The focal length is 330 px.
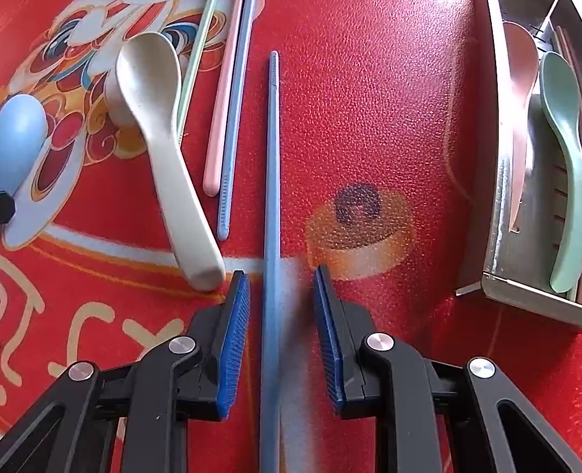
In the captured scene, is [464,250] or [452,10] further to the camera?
[452,10]

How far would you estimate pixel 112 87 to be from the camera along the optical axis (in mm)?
169

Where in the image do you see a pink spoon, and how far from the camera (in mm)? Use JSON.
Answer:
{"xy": [520, 71], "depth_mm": 143}

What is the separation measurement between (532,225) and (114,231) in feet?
0.657

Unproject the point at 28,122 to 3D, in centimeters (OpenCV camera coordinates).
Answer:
(-15.0, -6.1, 13.8)

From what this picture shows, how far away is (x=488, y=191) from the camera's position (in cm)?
11.1

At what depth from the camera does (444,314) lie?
12.4cm

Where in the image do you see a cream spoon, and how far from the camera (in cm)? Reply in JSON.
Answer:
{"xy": [160, 124], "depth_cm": 13.8}

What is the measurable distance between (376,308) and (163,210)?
0.092m

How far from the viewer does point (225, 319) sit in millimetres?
92

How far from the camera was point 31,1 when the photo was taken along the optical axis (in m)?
0.235

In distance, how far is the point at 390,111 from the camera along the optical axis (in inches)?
6.06

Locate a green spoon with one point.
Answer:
(565, 135)

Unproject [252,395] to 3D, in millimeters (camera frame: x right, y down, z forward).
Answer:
(-14, 62, 119)

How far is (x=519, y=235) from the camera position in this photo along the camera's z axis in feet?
0.430

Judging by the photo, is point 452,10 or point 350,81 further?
point 452,10

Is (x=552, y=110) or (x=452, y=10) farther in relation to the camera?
(x=452, y=10)

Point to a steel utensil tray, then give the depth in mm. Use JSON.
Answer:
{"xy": [495, 178], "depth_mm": 97}

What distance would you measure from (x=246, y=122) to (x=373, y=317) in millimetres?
107

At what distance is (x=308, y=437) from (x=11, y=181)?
0.650ft

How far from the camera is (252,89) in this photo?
161mm

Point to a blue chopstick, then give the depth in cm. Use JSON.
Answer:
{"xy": [270, 195], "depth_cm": 13.8}
